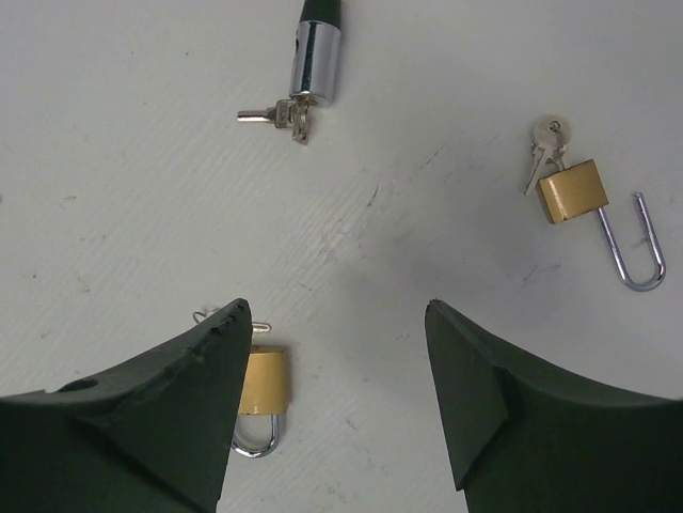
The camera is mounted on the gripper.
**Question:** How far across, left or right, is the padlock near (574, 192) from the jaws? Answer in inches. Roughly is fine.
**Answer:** 5 inches to the right

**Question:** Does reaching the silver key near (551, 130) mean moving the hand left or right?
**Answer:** right

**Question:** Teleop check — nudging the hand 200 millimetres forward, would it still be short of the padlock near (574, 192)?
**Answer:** no

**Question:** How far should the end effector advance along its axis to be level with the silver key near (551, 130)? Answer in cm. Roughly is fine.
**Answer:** 12 centimetres

